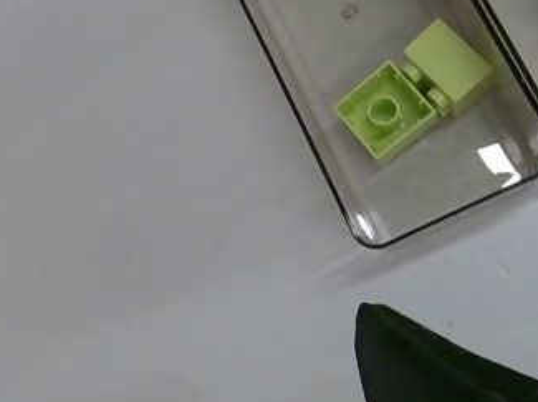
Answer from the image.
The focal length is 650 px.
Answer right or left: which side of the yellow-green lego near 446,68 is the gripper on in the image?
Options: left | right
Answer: left
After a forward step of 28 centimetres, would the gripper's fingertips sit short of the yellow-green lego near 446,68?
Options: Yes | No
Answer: No
